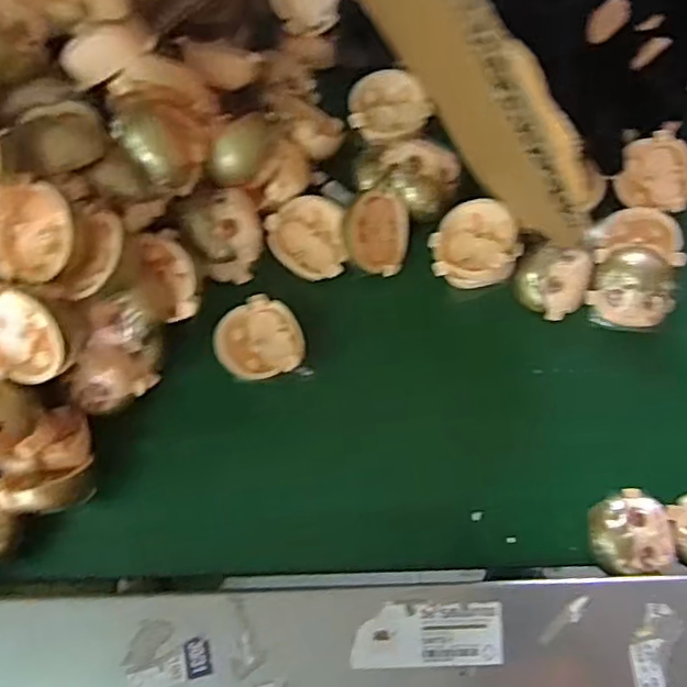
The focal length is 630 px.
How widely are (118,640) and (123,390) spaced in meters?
0.139

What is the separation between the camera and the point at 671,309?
14.18 inches

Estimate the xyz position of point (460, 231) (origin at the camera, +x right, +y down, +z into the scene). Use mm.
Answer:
(75, -67, 390)

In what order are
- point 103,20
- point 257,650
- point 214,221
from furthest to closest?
point 214,221
point 103,20
point 257,650

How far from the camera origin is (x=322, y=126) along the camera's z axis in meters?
0.460

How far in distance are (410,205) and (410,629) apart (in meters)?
0.254

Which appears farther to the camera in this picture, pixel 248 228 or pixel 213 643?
pixel 248 228

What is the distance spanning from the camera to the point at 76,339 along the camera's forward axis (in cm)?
38.2

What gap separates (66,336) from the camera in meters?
0.362

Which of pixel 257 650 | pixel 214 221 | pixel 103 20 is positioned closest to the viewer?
pixel 257 650

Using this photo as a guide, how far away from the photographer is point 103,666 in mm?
345

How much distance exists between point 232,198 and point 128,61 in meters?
0.082

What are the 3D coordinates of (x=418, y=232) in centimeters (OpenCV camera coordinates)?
(5.3, -7.0, 42.0)

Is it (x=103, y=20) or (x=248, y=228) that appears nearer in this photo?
(x=103, y=20)

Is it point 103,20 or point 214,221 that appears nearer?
point 103,20

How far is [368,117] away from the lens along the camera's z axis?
1.479ft

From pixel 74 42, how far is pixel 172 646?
0.319 metres

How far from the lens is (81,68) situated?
39.2 centimetres

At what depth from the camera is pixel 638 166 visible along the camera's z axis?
0.396m

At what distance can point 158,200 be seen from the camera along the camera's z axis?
40.0 centimetres

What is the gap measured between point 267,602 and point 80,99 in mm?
291

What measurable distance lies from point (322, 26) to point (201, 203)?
0.150 m

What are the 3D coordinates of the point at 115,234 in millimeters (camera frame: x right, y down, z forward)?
(-110, -52, 366)
